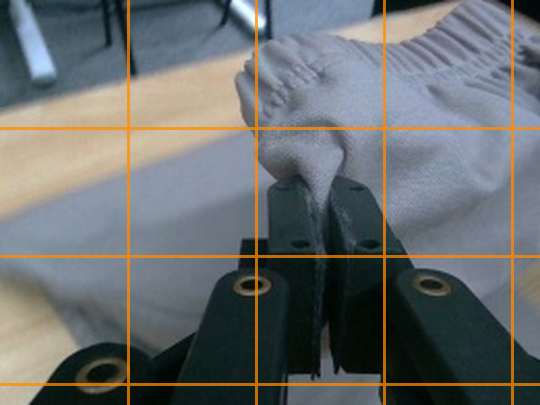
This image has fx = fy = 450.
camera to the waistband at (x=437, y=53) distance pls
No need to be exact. 164 millimetres.
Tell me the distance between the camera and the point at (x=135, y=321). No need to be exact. 224 millimetres.
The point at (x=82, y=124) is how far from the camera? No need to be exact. 325 millimetres.
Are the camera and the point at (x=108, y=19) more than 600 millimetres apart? Yes.
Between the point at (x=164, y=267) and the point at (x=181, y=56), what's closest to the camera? The point at (x=164, y=267).
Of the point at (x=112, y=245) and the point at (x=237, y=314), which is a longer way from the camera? The point at (x=112, y=245).
